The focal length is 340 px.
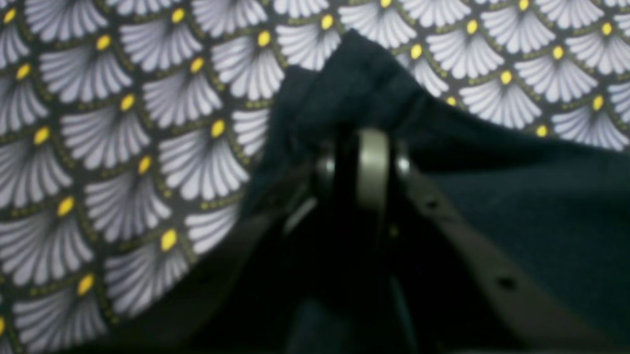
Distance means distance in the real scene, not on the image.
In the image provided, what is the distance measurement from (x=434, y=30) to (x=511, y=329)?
0.160 m

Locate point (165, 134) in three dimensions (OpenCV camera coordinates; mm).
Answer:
(-68, -20, 166)

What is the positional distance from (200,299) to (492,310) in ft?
0.163

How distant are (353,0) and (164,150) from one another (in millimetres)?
120

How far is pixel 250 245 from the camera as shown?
0.242ft

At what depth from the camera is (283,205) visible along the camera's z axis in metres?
0.089

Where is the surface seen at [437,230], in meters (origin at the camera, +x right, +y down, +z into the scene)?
(0.029, 0.012, 0.076)

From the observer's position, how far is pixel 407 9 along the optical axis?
0.174 m

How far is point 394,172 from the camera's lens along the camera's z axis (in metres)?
0.099

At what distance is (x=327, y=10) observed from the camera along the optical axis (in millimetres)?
176

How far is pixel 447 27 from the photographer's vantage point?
170 mm

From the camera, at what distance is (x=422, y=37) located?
0.557 feet

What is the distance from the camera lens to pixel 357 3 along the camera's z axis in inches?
6.90

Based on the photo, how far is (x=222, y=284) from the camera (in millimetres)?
64

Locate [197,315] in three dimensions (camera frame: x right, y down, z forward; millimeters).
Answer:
(-19, 22, 57)
